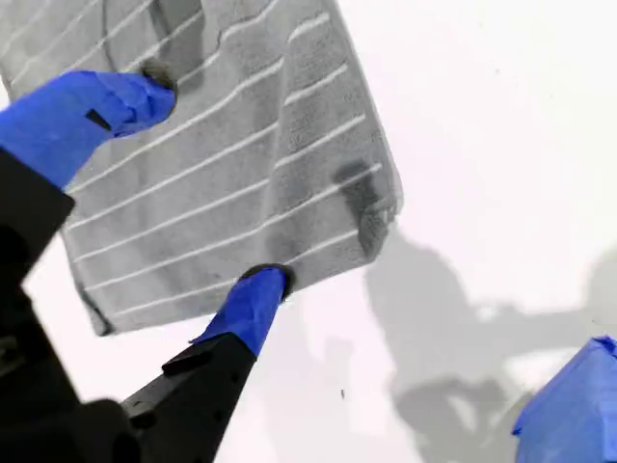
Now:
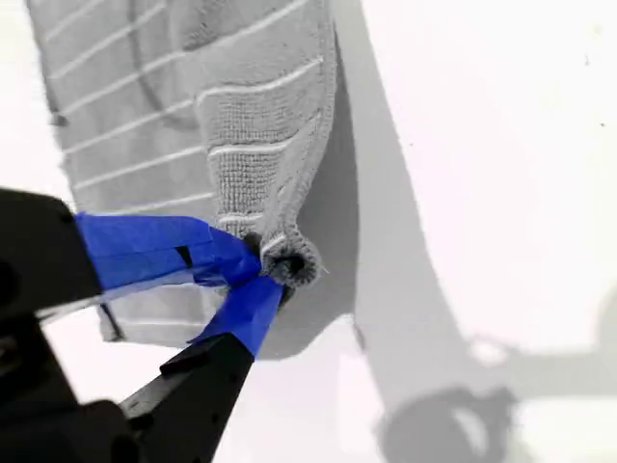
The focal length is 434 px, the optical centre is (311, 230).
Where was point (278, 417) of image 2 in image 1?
[289, 383]
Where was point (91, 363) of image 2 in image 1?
[112, 358]
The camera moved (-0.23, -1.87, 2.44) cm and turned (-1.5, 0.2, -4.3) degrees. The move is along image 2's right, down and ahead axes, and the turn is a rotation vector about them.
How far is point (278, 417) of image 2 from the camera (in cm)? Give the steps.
In image 1: (289, 383)
Lens distortion: small
Without the rotation = (289, 383) rotated by (1.5, -0.2, 4.3) degrees = (277, 368)
Shift in y = 368 - 417 = -49 px
Pixels from centre = 368 - 230 = 138 px
Depth = (focal length * move down - pixels from centre * move ahead) / shift = (434 * (-1.87) - 138 * 2.44) / (-49) = (-811.58 - 336.72) / (-49) = -1148.3 / (-49) = 23.4 cm
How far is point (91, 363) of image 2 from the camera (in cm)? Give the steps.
In image 1: (112, 358)
Lens distortion: small
Without the rotation = (112, 358) rotated by (1.5, -0.2, 4.3) degrees = (103, 331)
Shift in y = 331 - 363 = -32 px
Pixels from centre = 331 - 230 = 101 px
Depth = (focal length * move down - pixels from centre * move ahead) / shift = (434 * (-1.87) - 101 * 2.44) / (-32) = (-811.58 - 246.44) / (-32) = -1058.02 / (-32) = 33.1 cm
